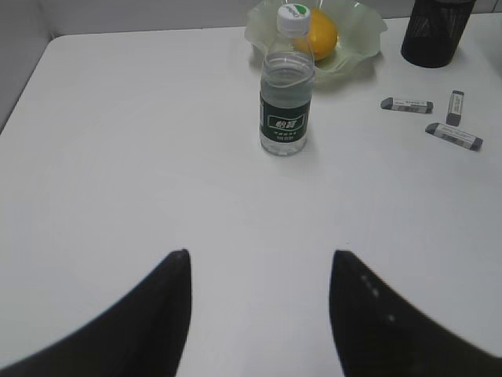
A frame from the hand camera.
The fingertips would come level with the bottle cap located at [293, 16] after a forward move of 29.3 centimetres.
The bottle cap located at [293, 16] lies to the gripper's right.
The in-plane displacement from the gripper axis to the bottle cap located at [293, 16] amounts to 3.5 centimetres right and 8.3 centimetres up.
